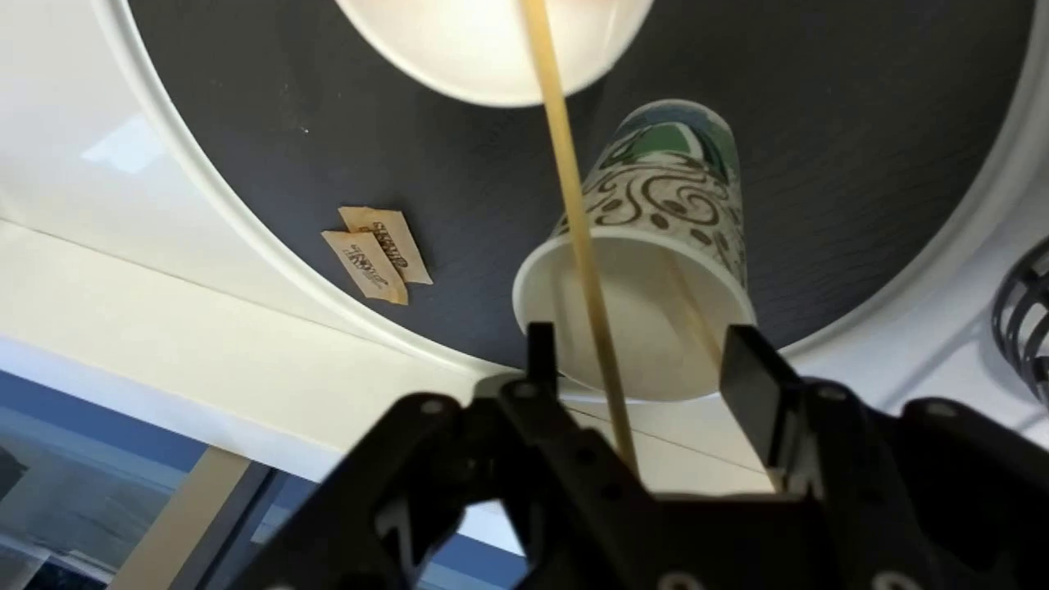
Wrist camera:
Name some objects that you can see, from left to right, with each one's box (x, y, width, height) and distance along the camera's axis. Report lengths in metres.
- brown sugar packet: [322, 231, 86, 74], 0.404 m
- brown sugar packet: [339, 206, 94, 78], 0.378 m
- patterned paper cup: [513, 100, 242, 302], 0.205 m
- wooden stir stick: [663, 251, 60, 120], 0.227 m

